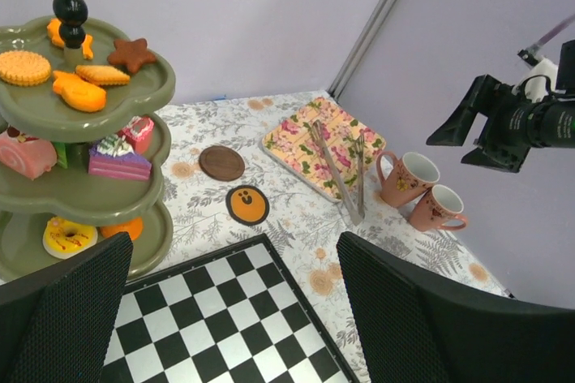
(1) Looking at the image, is the orange toy pastry at pixel (83,95) situated on the gripper's left or right?
Solution: Left
(2) How much more forward travel do the fingers need to be level with the orange toy pastry at pixel (83,95)?
Solution: About 19.1 cm
